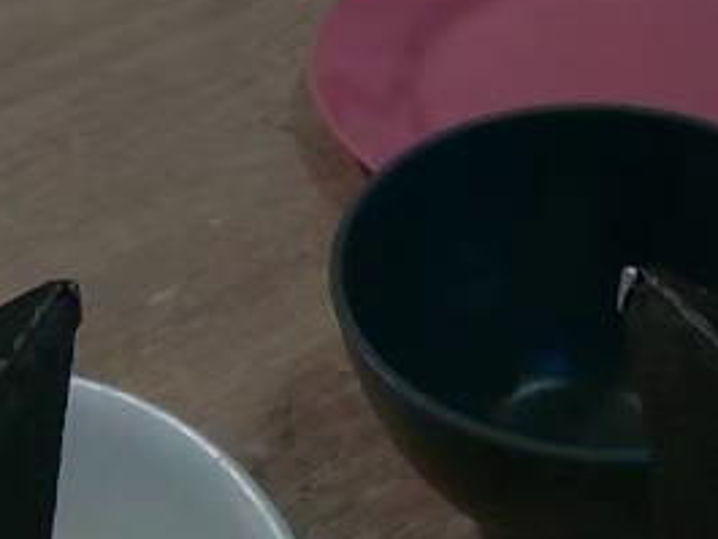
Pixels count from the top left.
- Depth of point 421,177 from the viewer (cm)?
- 23.5 cm
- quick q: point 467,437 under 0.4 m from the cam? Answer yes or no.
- yes
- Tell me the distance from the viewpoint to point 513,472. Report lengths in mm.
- 180 mm
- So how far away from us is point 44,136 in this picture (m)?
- 0.374 m
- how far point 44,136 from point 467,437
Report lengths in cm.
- 24.3 cm
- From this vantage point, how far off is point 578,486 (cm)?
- 17.8 cm
